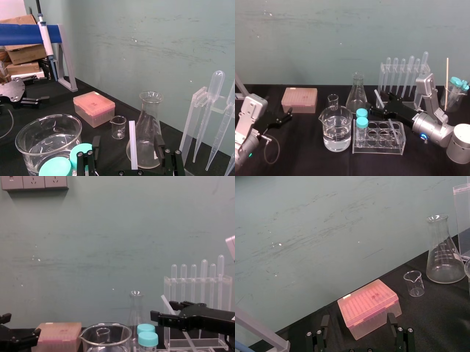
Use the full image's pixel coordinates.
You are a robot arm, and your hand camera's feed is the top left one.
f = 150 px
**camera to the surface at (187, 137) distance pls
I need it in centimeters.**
around 22.6 cm

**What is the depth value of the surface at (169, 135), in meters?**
around 0.393 m

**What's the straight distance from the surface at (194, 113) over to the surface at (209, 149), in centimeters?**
around 21.2 cm

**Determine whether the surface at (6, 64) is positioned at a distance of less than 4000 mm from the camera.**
yes

